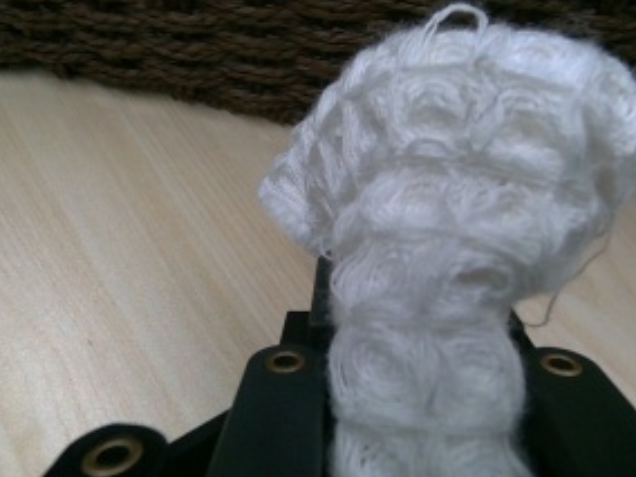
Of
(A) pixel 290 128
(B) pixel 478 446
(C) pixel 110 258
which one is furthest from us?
(A) pixel 290 128

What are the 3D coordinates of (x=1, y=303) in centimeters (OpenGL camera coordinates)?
(-9.5, -2.0, -15.1)

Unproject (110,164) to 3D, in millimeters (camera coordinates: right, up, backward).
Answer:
(-73, 26, -178)

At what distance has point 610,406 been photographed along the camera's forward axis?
6.2 cm

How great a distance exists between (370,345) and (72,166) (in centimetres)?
14.9

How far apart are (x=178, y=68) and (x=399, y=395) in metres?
0.153

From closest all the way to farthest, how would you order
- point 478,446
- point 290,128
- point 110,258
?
point 478,446
point 110,258
point 290,128

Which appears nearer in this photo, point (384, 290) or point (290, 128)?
point (384, 290)

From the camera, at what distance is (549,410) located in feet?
0.204

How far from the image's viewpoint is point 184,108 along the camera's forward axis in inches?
7.60

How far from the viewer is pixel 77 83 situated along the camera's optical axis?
19.5 centimetres

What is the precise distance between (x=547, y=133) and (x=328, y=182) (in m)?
0.035

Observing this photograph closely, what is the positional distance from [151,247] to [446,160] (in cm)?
12.0

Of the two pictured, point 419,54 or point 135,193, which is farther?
point 135,193

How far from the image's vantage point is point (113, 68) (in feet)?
0.614

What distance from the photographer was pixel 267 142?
0.188 metres

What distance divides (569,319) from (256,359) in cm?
12.7

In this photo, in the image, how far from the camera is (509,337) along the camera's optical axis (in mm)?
69

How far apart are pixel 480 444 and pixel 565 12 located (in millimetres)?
143

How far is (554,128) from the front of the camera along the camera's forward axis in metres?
0.062

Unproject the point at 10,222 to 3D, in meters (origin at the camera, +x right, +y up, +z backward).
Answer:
(-0.100, 0.005, -0.164)

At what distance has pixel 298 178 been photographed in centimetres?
8.8

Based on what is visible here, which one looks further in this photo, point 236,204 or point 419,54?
point 236,204
